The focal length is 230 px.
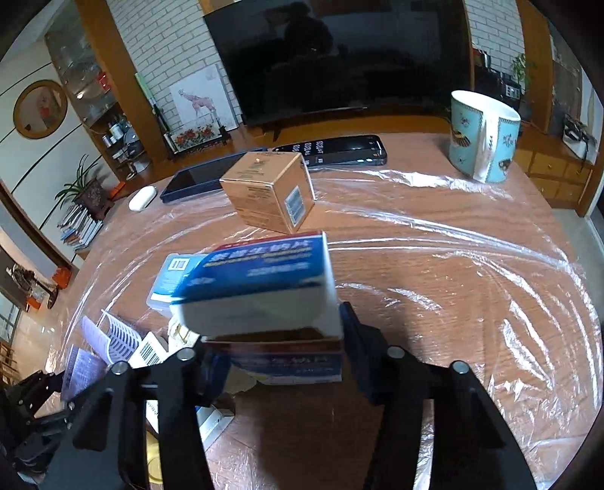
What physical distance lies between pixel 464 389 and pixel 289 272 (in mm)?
74

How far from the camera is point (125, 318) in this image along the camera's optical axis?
0.186 m

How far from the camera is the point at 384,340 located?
8.3cm

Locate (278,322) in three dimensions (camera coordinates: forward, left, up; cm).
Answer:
(7.2, 0.5, -2.2)

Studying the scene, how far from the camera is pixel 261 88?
0.903m

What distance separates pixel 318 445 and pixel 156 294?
158 mm

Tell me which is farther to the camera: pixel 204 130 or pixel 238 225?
pixel 204 130

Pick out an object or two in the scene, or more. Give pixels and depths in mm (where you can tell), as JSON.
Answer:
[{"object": "blue-and-white medicine box", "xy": [264, 286], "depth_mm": 70}, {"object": "mug", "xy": [483, 137]}, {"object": "brown cardboard box", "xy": [270, 190], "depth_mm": 157}]

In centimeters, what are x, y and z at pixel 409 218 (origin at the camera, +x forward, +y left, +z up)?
(17.3, -9.6, 2.9)

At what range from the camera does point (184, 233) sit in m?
0.238

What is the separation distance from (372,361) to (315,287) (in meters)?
0.037

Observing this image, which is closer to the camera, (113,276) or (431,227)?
(431,227)

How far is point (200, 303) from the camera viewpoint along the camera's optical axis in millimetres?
72

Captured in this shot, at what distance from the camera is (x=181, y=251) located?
221 millimetres

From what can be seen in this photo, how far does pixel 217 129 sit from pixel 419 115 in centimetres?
113.1

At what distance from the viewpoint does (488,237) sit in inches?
5.51

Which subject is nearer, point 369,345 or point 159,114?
point 369,345

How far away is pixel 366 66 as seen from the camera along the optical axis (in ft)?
2.495
